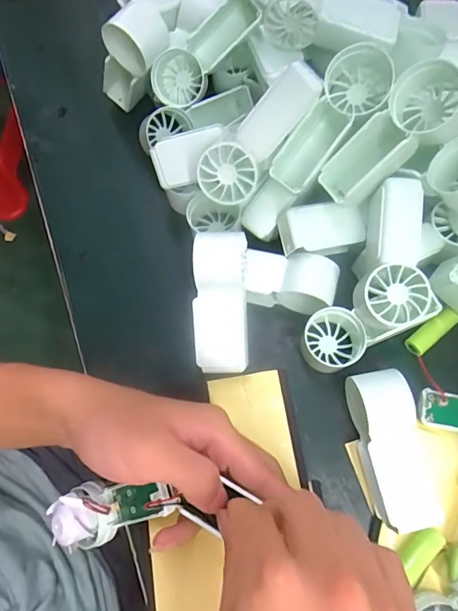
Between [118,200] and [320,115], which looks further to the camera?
[118,200]

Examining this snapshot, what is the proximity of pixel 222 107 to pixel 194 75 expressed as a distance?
3.6 centimetres

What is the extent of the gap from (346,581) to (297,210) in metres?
0.22

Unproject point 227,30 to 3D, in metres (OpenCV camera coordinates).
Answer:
(-0.001, -0.219, 0.345)

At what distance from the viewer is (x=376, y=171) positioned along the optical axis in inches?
10.58

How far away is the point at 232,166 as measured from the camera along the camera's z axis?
27.5cm

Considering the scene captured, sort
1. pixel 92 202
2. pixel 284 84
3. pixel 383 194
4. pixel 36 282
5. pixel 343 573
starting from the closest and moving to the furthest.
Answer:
pixel 343 573 → pixel 284 84 → pixel 383 194 → pixel 92 202 → pixel 36 282

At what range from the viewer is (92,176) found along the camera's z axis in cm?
37.5

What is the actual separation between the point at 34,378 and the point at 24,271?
3.092ft

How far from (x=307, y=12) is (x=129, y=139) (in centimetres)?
16.9

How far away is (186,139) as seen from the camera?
0.30m

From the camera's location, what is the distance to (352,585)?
152mm

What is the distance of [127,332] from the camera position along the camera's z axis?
0.33 m

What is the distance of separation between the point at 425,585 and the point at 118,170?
375mm

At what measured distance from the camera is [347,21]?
1.001 feet

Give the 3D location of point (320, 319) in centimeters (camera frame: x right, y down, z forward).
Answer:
(6.8, 1.0, 32.2)

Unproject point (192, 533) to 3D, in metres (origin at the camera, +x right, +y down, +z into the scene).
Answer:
(-0.022, 0.137, 0.260)

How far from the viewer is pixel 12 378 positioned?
265 millimetres

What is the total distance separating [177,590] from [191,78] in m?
0.38

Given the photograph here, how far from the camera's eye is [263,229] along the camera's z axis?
0.32 metres

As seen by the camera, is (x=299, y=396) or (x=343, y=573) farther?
(x=299, y=396)

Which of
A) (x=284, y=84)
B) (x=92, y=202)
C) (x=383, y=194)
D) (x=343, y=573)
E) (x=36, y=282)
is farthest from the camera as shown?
(x=36, y=282)

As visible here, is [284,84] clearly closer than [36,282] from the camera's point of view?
Yes
